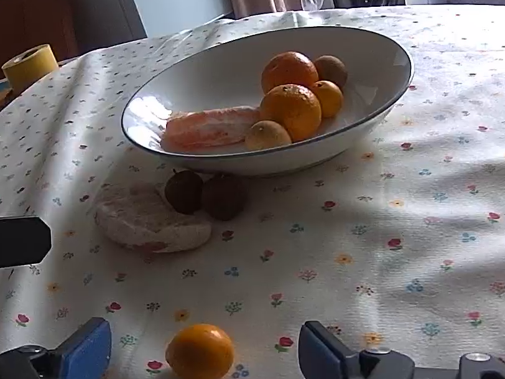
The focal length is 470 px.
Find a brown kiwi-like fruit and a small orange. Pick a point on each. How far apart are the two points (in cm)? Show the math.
Brown kiwi-like fruit: pixel (222, 197), depth ~ 25.7 cm
Small orange: pixel (198, 355), depth ~ 16.9 cm
Offset across the image ~ 6.4 cm
Depth offset = 25.7 - 16.9 = 8.8 cm
Total distance = sqrt(offset across the image**2 + depth offset**2) = sqrt(6.4**2 + 8.8**2) = 10.9 cm
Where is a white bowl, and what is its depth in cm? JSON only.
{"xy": [216, 76], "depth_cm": 38.2}
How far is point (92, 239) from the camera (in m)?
0.282
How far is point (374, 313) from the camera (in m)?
0.181
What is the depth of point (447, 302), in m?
0.173
